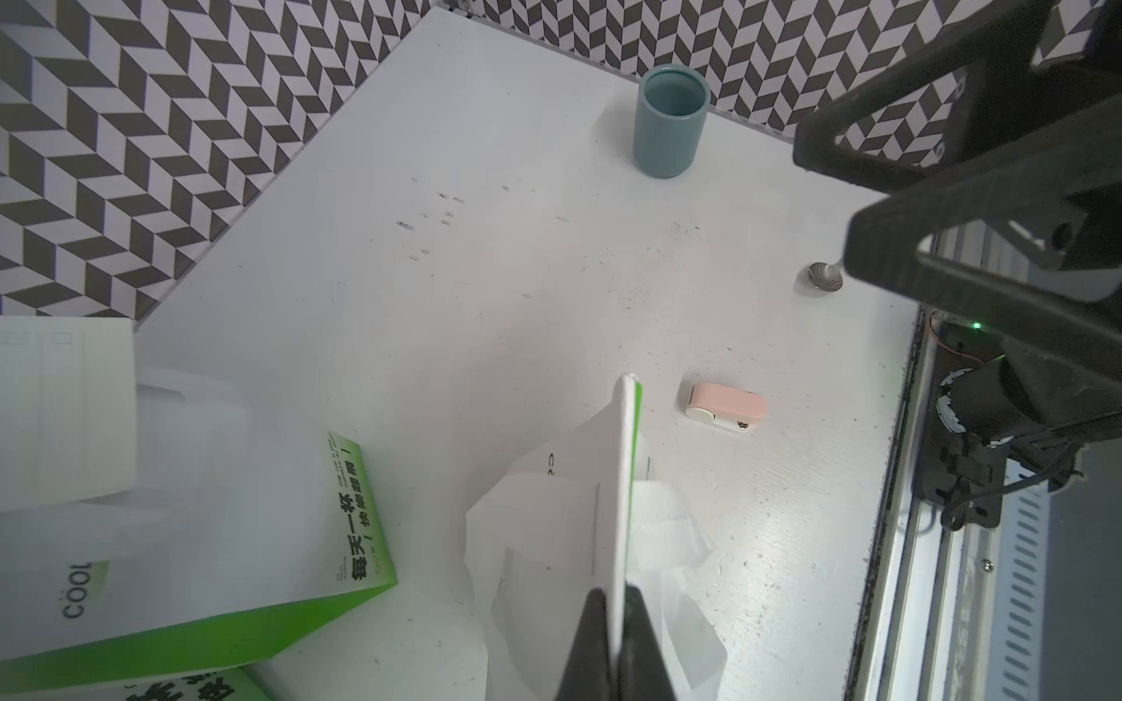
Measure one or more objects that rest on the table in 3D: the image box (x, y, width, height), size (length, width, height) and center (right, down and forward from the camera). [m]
pink plastic device: [685, 382, 82, 50]; [0.060, 0.029, 0.036]; [0.144, 0.049, 0.341] m

